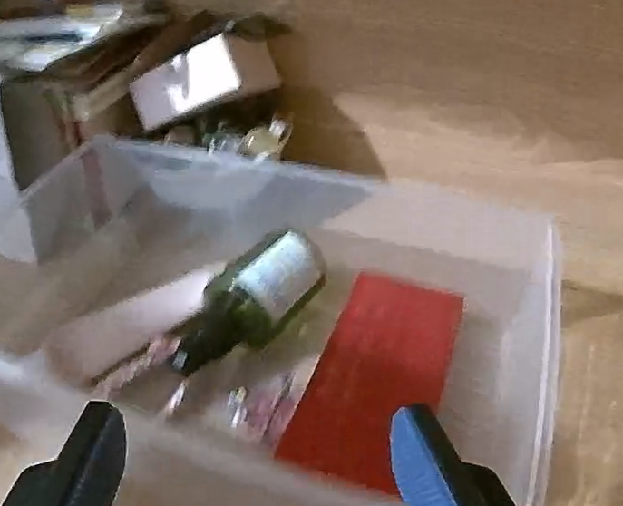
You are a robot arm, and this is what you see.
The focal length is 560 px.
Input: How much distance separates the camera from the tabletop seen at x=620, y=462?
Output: The tabletop seen at x=620, y=462 has a depth from the camera of 22.4cm.
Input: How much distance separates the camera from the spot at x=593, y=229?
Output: The spot at x=593, y=229 has a depth from the camera of 36.3cm.
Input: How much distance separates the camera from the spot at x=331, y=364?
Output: The spot at x=331, y=364 has a depth from the camera of 23.4cm.
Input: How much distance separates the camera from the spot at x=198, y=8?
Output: The spot at x=198, y=8 has a depth from the camera of 36.4cm.
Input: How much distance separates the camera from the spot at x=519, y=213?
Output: The spot at x=519, y=213 has a depth from the camera of 24.9cm.
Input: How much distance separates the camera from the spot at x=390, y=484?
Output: The spot at x=390, y=484 has a depth from the camera of 18.9cm.
